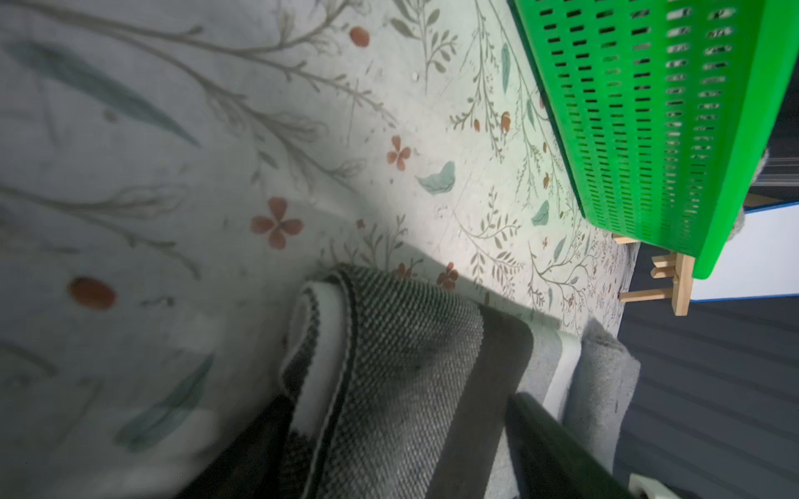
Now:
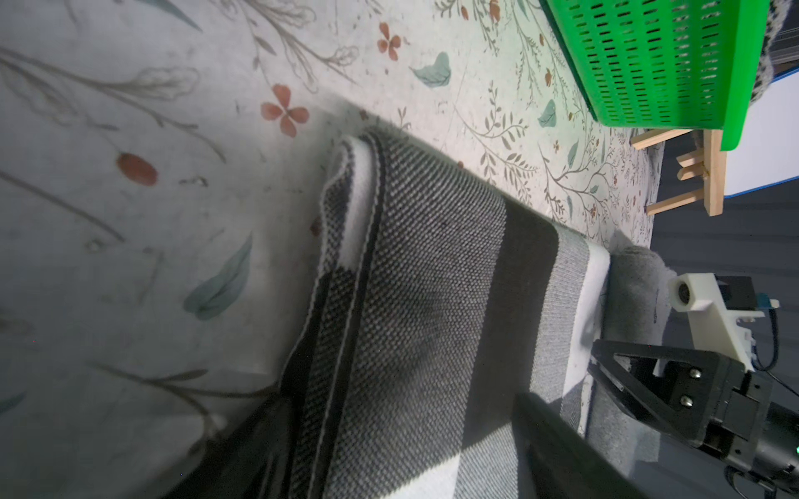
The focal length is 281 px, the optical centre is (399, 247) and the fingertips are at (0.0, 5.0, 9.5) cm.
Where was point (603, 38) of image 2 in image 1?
[600, 160]
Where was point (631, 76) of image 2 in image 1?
[621, 196]
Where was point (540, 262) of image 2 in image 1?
[512, 370]
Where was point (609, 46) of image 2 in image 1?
[605, 168]
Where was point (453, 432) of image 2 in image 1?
out of view
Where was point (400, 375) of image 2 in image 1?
out of view
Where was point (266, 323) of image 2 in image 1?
[210, 447]
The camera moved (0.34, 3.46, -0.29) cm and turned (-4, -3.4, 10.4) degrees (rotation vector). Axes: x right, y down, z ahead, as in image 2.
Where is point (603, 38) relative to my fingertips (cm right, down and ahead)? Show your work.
In image 1: (600, 160)
Lens distortion: small, but non-square pixels can throw off triangulation
Estimated depth ≈ 18.9 cm
Right of the camera ≈ 13.8 cm
Down from the camera ≈ -13.3 cm
Offset = (right, down, depth) - fingertips = (13.8, -13.3, 18.9) - (0.0, 5.0, 9.5) = (13.8, -18.3, 9.4) cm
Between the fingers? no
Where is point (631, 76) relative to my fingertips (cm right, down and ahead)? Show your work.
In image 1: (621, 196)
Lens distortion: small, but non-square pixels can throw off triangulation
Estimated depth ≈ 20.9 cm
Right of the camera ≈ 17.3 cm
Down from the camera ≈ -12.0 cm
Offset = (right, down, depth) - fingertips = (17.3, -12.0, 20.9) - (0.0, 5.0, 9.5) = (17.3, -17.0, 11.4) cm
Between the fingers? no
